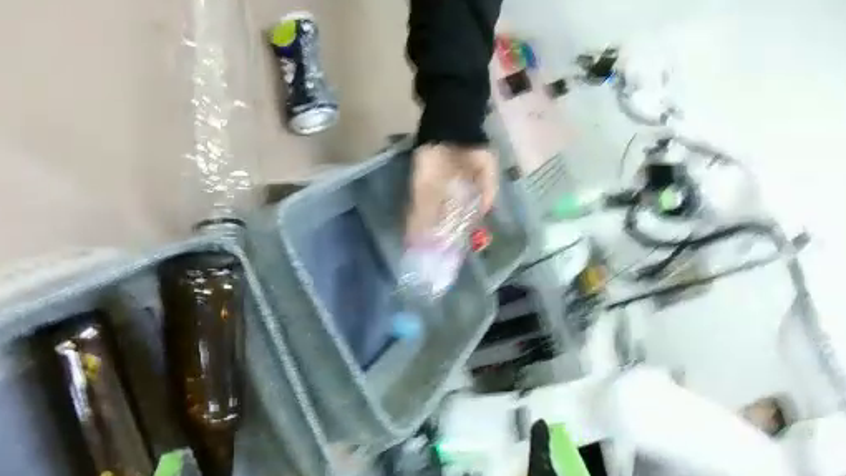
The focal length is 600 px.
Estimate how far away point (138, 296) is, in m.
0.42
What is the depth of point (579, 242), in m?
2.14
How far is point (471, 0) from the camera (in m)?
0.57
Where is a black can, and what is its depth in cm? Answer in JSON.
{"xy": [302, 73], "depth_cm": 62.0}
